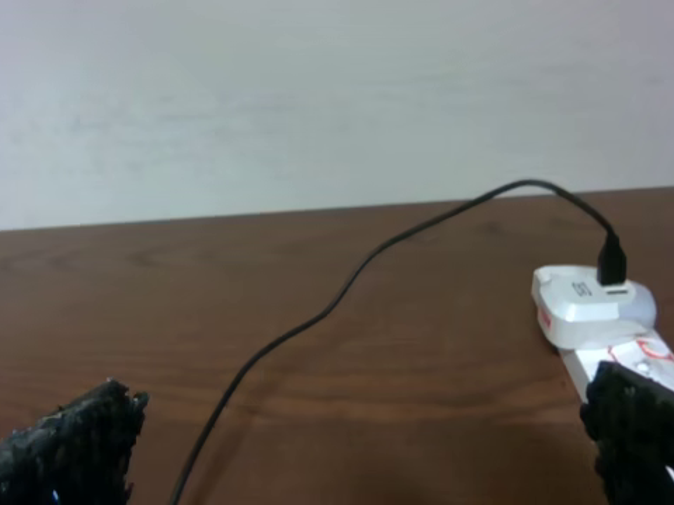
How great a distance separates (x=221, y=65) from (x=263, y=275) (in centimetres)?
26.0

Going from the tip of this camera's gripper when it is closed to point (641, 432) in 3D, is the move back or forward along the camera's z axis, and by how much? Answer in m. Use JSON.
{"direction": "back", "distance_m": 0.017}

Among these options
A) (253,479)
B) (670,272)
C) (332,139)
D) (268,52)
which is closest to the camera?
(253,479)

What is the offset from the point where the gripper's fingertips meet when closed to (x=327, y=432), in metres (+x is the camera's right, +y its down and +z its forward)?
(-0.007, 0.086, 0.209)

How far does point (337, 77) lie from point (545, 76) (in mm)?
237

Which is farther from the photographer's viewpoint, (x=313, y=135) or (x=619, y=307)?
(x=313, y=135)

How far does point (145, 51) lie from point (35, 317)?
12.87 inches

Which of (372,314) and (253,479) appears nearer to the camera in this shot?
(253,479)

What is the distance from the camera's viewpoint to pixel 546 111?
1.728 feet

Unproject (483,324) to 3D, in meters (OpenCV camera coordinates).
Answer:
(0.122, 0.060, 0.377)

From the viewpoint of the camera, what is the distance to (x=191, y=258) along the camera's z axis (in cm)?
54.1

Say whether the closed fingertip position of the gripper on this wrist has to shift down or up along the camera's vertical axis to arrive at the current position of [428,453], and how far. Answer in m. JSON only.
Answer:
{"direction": "down", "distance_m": 0.090}

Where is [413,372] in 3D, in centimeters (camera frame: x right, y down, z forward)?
(5.8, 9.0, 34.2)

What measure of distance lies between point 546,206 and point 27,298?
60.9 cm

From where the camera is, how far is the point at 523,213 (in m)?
0.54

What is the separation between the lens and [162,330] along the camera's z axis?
1.401 ft

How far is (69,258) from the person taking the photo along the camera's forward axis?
0.58 metres

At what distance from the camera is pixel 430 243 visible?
19.85 inches

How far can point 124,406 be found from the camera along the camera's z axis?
9.1 centimetres

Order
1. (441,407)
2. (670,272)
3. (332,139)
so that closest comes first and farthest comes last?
1. (441,407)
2. (670,272)
3. (332,139)

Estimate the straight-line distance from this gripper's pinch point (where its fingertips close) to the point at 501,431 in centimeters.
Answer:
23.2

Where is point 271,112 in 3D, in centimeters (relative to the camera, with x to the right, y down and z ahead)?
(-8.0, -17.3, 56.4)

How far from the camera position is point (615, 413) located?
0.09m

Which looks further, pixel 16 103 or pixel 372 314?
pixel 16 103

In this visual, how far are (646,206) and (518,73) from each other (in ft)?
0.70

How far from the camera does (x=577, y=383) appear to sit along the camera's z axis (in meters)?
0.30

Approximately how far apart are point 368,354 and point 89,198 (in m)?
0.50
